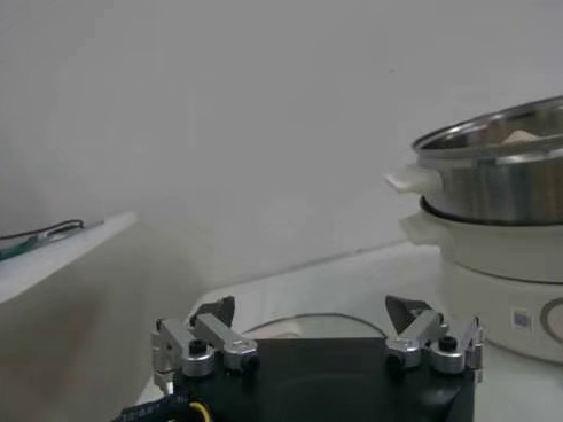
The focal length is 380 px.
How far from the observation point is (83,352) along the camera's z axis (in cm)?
88.8

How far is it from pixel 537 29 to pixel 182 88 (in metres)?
0.651

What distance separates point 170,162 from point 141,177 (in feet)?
0.227

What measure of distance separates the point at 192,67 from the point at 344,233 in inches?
17.22

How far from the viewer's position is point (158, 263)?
81.5cm

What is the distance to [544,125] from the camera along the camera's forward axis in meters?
0.496

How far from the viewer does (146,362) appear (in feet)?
2.880

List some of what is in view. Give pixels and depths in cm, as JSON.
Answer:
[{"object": "steamer", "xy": [529, 172], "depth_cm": 29.7}]

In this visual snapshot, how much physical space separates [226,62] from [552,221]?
0.595 metres

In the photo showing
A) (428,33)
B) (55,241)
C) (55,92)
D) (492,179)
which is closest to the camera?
(492,179)

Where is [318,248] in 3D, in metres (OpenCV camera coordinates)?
(0.076, 0.077, 0.779)

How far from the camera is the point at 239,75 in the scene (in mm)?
711

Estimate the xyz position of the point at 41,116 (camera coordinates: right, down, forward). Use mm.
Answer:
(-479, -189, 760)

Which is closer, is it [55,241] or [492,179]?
[492,179]

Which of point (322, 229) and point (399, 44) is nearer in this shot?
point (399, 44)

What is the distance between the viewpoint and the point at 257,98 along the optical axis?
2.354 feet

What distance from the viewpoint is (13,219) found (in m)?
0.819

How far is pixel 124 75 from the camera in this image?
28.67 inches
